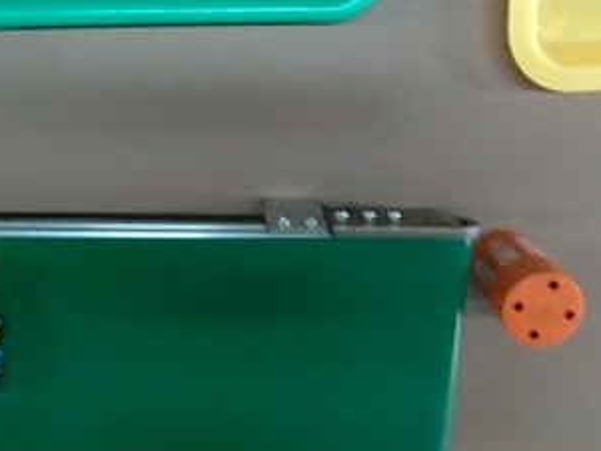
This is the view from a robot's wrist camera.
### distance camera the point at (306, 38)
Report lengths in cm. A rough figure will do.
45

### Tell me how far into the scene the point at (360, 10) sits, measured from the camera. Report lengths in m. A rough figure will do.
0.43

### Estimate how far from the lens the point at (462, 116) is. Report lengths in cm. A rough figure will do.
47

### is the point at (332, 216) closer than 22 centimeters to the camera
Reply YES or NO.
NO.

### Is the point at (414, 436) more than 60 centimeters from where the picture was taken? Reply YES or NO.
NO.

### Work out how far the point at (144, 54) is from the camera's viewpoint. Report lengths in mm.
450

